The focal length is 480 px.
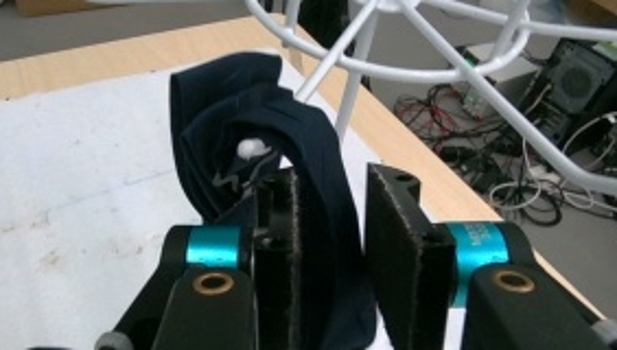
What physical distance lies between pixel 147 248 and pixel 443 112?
146.1cm

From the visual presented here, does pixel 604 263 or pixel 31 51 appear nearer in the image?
pixel 604 263

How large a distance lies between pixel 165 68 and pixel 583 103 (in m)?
1.242

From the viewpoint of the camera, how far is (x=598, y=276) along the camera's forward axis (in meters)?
1.221

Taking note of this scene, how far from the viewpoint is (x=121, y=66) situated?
48.1cm

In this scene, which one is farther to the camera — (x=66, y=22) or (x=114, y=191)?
(x=66, y=22)

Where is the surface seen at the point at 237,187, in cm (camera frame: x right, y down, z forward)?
(-2.1, 0.4, 14.0)

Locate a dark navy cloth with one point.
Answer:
(303, 160)

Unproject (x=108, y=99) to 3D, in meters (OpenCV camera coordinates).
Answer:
(-0.179, -0.067, 0.418)

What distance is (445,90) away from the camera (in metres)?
1.725

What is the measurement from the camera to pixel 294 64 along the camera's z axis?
1.640ft

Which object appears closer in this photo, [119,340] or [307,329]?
[119,340]

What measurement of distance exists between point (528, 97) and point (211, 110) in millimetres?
1498

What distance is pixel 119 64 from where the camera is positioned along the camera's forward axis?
48.2cm

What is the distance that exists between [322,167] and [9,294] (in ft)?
0.856

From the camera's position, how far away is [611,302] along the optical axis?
1.168m

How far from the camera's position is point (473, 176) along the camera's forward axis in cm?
142.2

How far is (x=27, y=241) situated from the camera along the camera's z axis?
30.5cm
